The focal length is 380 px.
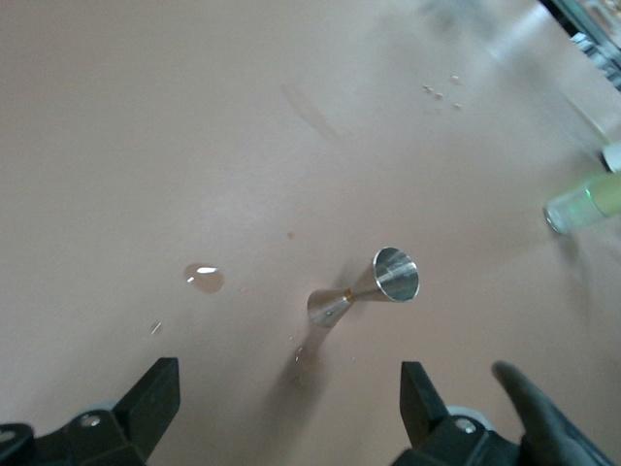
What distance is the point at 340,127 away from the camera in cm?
53.6

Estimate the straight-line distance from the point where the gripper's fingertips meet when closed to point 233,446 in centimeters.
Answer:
18.6

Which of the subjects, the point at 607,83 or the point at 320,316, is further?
the point at 607,83

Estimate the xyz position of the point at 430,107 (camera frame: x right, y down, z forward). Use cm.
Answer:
(21.6, -23.9, 69.1)

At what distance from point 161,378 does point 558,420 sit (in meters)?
0.130

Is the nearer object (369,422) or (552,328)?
(369,422)

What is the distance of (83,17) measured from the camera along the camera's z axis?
0.394 m

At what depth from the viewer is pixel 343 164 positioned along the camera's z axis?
0.509 m

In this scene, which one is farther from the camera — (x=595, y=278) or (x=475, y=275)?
(x=595, y=278)

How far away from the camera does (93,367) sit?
27.9 centimetres

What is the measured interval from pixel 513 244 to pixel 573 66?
1.090m

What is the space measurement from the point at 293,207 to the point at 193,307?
163 millimetres

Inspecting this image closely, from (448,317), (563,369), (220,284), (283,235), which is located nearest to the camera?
(220,284)

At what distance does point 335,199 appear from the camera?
0.474m

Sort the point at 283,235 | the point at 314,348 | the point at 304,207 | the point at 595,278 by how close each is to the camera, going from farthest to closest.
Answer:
the point at 595,278, the point at 304,207, the point at 283,235, the point at 314,348

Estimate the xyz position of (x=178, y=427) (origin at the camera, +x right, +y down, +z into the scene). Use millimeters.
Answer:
(-106, 149, 291)

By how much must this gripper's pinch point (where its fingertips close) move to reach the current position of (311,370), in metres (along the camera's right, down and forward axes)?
(0.009, 0.068, 0.202)

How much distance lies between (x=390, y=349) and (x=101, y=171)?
0.347 m

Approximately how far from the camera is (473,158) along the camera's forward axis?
692 millimetres

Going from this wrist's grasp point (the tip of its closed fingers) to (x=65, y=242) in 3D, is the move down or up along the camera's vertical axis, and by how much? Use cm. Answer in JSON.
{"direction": "up", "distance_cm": 5.8}

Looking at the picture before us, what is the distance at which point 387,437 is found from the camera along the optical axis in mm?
378

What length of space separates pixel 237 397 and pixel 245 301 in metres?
0.085

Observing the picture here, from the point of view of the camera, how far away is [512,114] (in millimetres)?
872

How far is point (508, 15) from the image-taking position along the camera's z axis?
117.9 cm

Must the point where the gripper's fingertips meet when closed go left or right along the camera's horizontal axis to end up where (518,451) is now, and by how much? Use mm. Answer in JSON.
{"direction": "right", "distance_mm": 64}

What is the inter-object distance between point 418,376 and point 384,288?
197mm

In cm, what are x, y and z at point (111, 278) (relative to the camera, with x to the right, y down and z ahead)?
(-16.7, 3.4, 30.9)
